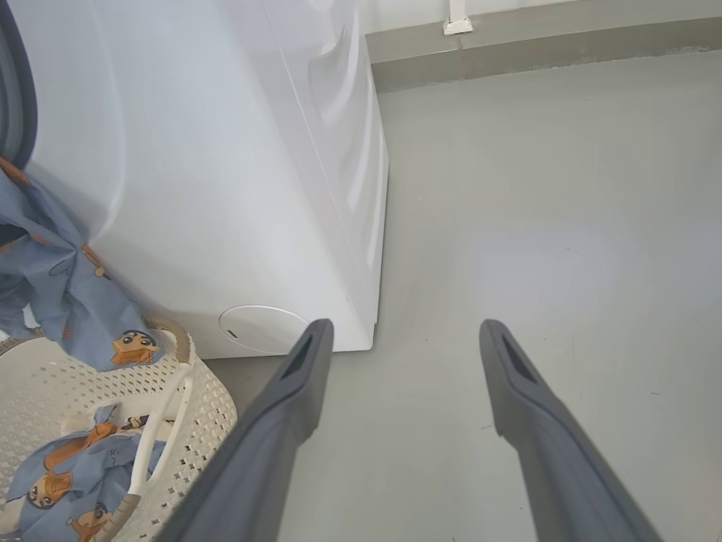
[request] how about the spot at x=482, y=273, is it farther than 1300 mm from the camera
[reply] No
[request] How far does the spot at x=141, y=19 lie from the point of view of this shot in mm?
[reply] It's 197 mm away.
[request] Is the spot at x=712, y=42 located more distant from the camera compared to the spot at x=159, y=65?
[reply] Yes
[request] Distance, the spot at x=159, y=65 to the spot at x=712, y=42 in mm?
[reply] Best guess: 1120 mm.
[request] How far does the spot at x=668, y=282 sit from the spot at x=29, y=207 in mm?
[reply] My estimate is 664 mm.
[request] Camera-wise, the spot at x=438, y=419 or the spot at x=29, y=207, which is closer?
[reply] The spot at x=29, y=207, I think.
